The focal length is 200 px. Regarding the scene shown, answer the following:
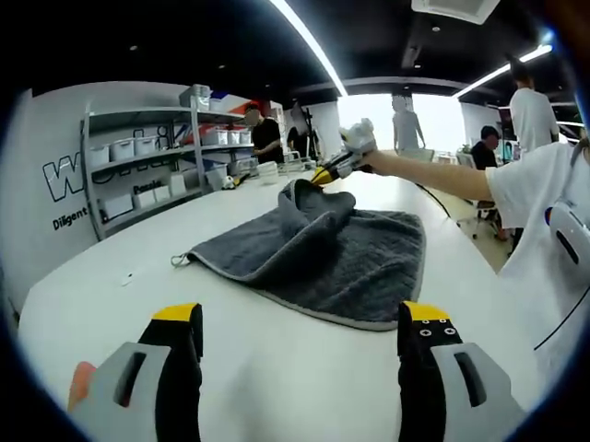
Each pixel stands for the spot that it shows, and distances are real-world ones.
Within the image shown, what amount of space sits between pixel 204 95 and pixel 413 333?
10.552 ft

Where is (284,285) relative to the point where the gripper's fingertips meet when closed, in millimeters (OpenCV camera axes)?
(-14, 27, 96)

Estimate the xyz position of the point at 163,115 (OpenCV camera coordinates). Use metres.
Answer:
(-1.769, -1.373, 1.830)

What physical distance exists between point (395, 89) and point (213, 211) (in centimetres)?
641.7

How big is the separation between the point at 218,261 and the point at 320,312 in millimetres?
185

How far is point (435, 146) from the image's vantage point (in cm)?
461.7

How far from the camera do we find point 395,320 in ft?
0.470

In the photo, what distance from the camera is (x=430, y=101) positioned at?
413.1 centimetres

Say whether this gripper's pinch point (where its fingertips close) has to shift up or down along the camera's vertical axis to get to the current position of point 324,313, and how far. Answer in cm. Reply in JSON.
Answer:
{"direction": "down", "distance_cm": 3.9}

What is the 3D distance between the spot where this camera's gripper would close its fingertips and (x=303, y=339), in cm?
6.1

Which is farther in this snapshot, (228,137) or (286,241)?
(228,137)

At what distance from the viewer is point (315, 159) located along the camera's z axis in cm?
225.6

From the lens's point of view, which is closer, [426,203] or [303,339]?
[303,339]

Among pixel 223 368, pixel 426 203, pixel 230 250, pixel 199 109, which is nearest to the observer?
pixel 223 368

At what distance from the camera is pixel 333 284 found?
210mm

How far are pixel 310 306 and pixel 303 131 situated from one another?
88.14 inches

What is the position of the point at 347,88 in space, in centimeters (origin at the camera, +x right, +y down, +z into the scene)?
(147.8, -397.7, 480.7)

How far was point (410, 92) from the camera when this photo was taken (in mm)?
4301

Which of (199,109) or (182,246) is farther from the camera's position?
(199,109)

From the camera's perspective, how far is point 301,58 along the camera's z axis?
3001 mm

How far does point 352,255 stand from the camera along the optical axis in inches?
10.42

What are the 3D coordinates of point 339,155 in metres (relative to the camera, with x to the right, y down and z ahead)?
(0.105, -0.165, 0.470)

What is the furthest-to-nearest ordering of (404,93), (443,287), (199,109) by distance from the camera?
1. (404,93)
2. (199,109)
3. (443,287)

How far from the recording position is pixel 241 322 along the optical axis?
0.569ft

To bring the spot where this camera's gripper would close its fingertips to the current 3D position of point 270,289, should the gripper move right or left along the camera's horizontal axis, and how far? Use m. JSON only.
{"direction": "left", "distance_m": 0.030}

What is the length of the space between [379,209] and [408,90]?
632.7 cm

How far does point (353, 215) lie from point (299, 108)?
1.927m
